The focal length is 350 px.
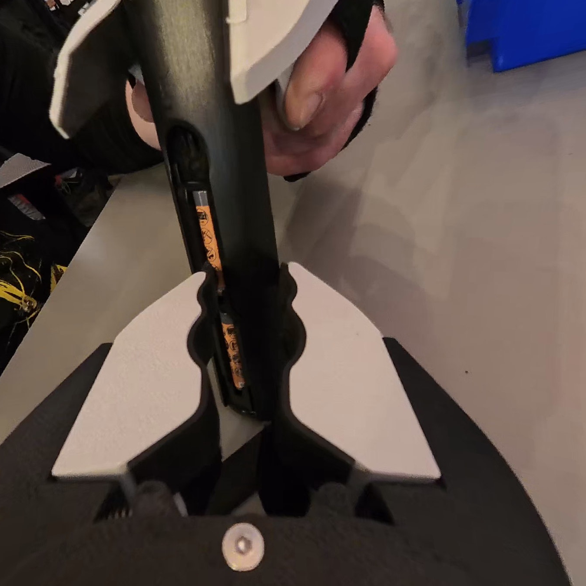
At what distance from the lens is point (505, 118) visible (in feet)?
0.771

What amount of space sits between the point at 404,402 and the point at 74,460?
0.068 meters

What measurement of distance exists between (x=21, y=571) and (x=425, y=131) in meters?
0.283

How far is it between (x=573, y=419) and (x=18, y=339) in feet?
1.203

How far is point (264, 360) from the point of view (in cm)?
14.1

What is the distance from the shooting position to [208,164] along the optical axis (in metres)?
0.109

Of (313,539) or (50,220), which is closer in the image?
(313,539)

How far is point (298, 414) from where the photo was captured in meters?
0.073

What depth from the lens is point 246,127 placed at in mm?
107

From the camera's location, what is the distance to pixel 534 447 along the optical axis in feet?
0.451

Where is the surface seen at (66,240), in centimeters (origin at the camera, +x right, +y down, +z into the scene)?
(-26.9, -6.2, 38.2)

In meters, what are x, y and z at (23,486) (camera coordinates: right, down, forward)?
(-0.046, 0.033, 0.053)

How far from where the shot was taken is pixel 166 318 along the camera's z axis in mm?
97

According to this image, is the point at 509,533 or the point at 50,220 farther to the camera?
the point at 50,220

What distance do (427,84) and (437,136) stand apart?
0.207 ft

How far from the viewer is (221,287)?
0.419 ft

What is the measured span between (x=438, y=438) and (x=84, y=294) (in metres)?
0.280

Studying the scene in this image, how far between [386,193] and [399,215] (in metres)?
0.022

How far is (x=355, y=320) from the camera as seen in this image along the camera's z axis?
0.106 metres

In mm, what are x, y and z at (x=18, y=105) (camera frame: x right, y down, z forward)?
(-267, -182, 310)
